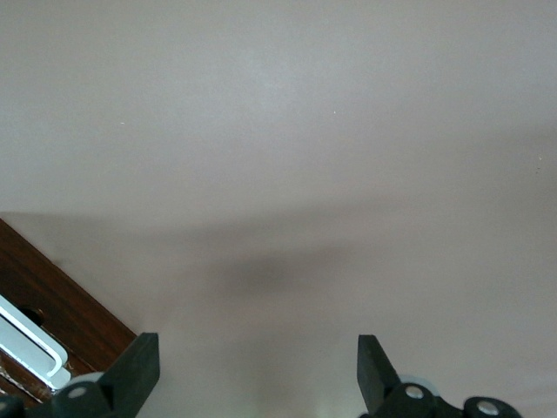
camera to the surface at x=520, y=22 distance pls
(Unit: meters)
It's 0.491 m away.
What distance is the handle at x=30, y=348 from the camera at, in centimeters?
About 41.8 cm from the camera.
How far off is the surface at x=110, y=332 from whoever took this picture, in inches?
That's 22.5 in.
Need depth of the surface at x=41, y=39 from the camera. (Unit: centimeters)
About 48.3 cm from the camera.
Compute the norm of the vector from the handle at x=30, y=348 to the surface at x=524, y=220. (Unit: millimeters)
Looks like 759 mm.
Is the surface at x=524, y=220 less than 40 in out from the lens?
Yes
